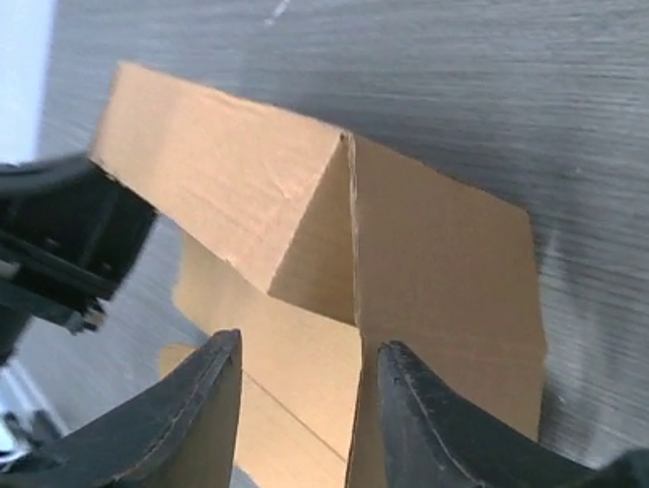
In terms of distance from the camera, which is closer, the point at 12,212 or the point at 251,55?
the point at 12,212

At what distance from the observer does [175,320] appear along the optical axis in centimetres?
44.1

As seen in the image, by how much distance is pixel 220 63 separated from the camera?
16.34 inches

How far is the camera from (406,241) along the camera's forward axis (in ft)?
0.590

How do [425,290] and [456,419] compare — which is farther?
[425,290]

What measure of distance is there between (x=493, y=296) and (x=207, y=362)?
11.6 centimetres

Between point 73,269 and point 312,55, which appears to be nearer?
point 73,269

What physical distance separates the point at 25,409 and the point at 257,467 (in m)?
0.426

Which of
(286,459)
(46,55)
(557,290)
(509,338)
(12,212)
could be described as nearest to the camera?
(509,338)

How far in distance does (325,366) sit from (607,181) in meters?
0.158

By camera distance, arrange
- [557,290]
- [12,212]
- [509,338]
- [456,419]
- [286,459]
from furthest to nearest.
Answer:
[286,459] → [12,212] → [557,290] → [509,338] → [456,419]

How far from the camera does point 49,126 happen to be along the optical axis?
67.1 centimetres

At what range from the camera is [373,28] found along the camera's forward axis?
310 mm

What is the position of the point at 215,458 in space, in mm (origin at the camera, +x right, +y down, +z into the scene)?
(-19, 38, 110)

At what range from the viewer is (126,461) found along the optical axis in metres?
0.073

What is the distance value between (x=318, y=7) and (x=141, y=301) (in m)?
0.259

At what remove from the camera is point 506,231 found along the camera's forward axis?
0.715ft

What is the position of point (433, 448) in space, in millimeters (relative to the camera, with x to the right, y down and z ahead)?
(14, 26, 80)

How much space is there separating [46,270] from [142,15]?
0.974 feet

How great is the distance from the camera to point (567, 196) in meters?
0.229

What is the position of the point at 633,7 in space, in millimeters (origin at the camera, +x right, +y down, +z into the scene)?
(104, -80, 216)

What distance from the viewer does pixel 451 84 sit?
10.73 inches

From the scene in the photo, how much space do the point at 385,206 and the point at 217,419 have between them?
85 millimetres
